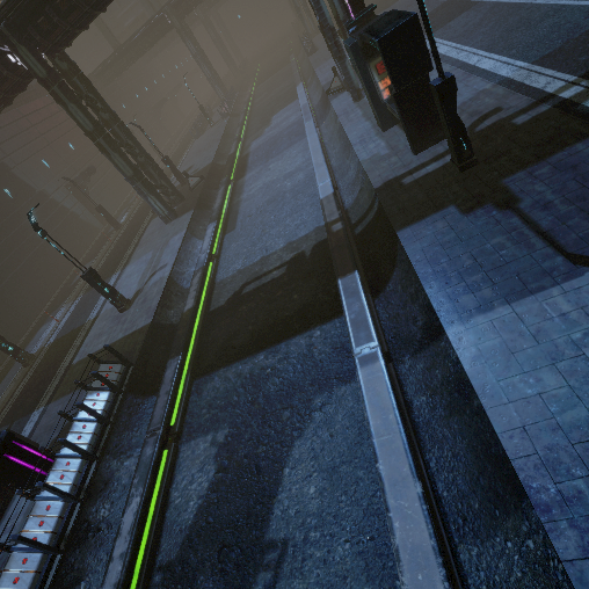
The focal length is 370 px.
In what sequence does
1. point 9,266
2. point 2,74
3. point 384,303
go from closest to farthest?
1. point 384,303
2. point 2,74
3. point 9,266

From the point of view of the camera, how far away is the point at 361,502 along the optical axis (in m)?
6.96

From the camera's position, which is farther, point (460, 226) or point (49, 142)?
point (49, 142)

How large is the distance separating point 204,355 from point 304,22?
161ft

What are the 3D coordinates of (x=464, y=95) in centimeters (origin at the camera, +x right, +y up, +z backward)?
(613, 718, -1427)

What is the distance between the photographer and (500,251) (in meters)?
8.17

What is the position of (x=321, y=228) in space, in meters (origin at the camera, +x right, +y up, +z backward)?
(1.06, 2.61, -15.26)

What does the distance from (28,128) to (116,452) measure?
3633 centimetres

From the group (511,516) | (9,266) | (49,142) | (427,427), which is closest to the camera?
(511,516)

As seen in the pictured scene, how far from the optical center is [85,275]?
53.0ft

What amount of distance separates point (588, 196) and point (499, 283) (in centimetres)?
265

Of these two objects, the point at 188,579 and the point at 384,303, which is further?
the point at 384,303

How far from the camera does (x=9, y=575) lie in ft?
25.8

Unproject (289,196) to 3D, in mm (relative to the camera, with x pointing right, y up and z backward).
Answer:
(-319, 5008, -19475)

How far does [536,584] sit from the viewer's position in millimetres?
4722

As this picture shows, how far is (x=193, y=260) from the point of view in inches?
764

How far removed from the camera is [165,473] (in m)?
9.80

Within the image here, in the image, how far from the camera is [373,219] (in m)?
12.8

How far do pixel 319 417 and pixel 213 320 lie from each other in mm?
7248

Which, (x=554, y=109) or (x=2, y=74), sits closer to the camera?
(x=554, y=109)

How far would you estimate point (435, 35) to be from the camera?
2131 cm

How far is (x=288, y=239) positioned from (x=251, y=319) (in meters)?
4.53

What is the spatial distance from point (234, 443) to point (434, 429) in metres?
5.10
